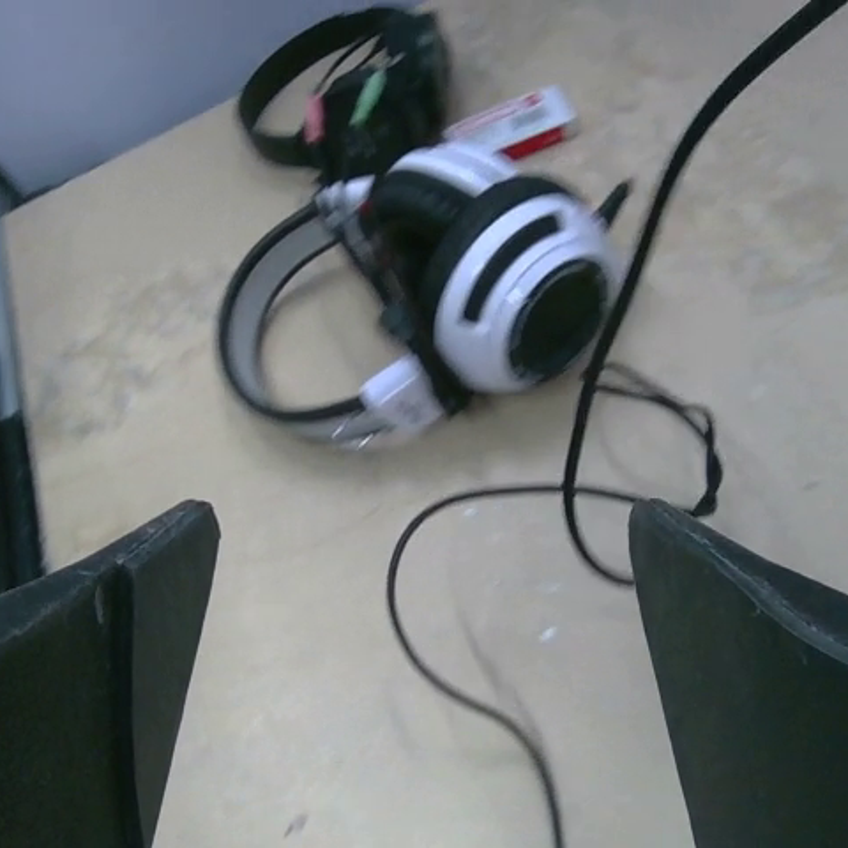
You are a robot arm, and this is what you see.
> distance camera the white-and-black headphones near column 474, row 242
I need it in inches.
13.1 in
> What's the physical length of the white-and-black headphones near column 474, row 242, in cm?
22.2 cm
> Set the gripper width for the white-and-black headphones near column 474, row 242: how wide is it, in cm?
11.8 cm
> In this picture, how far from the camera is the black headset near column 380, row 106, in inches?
18.0 in
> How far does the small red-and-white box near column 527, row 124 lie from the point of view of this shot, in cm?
48.0 cm
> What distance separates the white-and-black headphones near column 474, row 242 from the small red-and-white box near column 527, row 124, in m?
0.190 m
